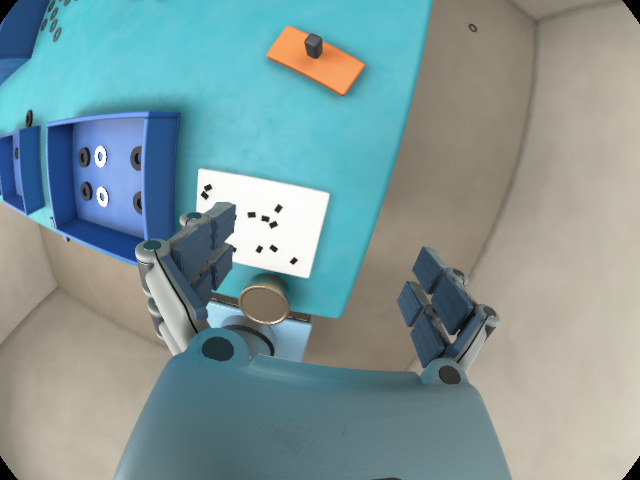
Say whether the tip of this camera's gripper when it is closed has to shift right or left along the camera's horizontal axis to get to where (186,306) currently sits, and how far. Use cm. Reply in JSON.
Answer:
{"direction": "left", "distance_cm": 4.0}

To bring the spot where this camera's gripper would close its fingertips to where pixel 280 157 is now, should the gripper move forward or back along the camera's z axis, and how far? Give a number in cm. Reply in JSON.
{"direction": "forward", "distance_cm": 18.4}

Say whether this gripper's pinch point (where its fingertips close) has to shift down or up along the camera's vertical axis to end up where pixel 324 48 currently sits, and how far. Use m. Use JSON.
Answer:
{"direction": "up", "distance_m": 0.277}

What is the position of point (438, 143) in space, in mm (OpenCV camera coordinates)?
(593, -483, 992)

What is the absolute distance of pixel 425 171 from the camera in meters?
1.06

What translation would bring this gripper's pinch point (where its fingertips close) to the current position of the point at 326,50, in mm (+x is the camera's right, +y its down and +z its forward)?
(6, -273, 98)

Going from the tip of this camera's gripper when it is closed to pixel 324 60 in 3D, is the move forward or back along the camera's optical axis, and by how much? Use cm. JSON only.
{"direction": "forward", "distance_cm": 10.5}

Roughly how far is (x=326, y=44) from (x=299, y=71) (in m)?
0.06

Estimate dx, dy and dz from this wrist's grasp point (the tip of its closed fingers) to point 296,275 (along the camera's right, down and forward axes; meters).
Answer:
(-0.045, 0.052, 0.263)

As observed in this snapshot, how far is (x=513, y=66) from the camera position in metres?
0.74

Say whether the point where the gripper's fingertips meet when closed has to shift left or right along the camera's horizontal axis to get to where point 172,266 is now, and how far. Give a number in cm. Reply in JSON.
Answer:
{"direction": "left", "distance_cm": 5.4}

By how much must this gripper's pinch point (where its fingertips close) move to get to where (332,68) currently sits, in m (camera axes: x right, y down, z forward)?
(0.014, -0.247, 0.111)

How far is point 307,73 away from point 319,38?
0.07m

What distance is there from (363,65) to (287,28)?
123mm

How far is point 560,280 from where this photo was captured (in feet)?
2.06

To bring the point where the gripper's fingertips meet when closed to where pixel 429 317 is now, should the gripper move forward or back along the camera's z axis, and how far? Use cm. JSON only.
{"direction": "back", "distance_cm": 2.8}

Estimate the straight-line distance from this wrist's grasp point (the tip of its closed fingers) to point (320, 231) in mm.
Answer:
229

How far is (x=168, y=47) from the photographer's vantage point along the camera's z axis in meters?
0.24

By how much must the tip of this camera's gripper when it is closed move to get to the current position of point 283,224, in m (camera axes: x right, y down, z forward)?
(-0.062, -0.037, 0.221)

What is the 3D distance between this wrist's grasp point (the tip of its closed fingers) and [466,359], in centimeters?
10.3
